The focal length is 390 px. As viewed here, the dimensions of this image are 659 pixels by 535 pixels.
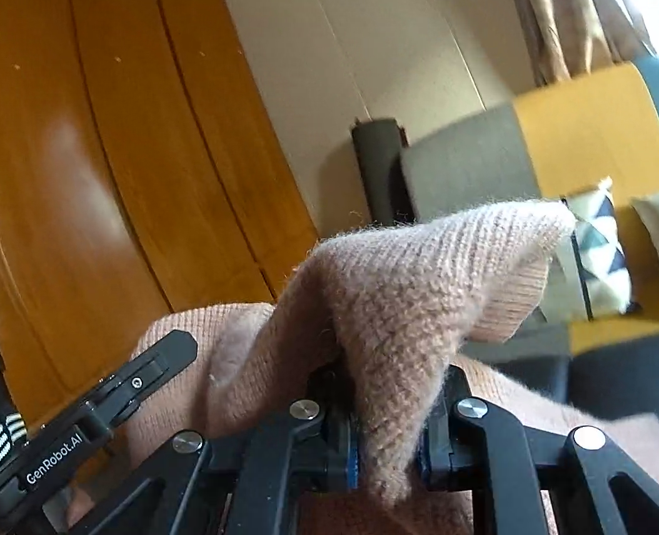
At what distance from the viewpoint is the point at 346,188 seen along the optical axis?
4.870ft

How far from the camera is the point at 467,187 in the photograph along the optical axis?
987 mm

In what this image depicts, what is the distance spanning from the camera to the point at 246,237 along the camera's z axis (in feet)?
4.35

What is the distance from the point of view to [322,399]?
9.0cm

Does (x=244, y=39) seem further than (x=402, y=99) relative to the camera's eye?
Yes

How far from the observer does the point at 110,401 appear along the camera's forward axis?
0.441 feet

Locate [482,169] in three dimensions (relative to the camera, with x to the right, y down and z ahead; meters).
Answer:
(0.408, -0.263, 0.953)

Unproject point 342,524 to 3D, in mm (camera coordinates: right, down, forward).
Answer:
(1, 71, 90)

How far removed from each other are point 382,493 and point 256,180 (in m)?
1.41

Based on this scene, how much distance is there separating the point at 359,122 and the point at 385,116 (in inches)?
5.24

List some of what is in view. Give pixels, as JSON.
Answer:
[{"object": "pink knit sweater", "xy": [638, 449]}]

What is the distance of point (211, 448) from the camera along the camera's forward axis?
7.7cm

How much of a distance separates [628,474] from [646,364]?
1.546ft

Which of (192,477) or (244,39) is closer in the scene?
(192,477)

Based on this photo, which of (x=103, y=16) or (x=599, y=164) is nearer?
(x=599, y=164)

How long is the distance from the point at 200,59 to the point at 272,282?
0.89m

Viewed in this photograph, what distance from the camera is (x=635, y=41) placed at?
66.8 centimetres

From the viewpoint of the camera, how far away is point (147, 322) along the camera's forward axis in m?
0.96
